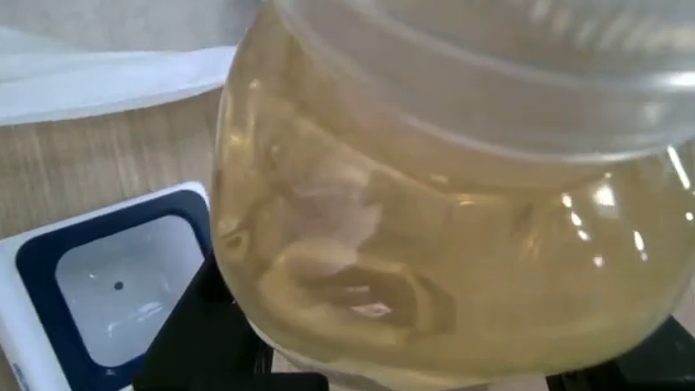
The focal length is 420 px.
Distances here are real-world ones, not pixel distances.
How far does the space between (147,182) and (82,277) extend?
8.7 centimetres

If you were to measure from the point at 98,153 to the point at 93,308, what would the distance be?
10.6 centimetres

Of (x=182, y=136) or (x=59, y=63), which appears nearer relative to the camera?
(x=59, y=63)

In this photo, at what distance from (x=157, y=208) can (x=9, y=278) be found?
0.07m

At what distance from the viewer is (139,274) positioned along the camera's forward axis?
22.4cm

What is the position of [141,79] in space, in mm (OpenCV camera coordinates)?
(-125, -71, 254)

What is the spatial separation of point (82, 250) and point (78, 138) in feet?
0.29

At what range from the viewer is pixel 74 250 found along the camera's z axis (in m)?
0.20

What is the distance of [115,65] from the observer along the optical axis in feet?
0.78

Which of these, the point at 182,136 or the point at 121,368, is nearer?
the point at 121,368

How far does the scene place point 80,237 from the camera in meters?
0.21

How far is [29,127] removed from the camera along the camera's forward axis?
24.6cm

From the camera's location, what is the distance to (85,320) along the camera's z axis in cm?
20.5

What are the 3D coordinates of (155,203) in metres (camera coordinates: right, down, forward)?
(-0.105, 0.004, 0.231)

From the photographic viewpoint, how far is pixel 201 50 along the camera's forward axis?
0.923ft

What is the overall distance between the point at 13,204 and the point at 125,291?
87 mm

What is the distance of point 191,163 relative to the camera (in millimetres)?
301

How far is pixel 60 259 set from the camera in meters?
0.20

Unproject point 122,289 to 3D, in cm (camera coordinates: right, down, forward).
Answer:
(-11.7, 4.9, 21.8)

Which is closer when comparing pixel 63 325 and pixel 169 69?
pixel 63 325

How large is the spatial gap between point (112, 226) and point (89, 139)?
80 mm
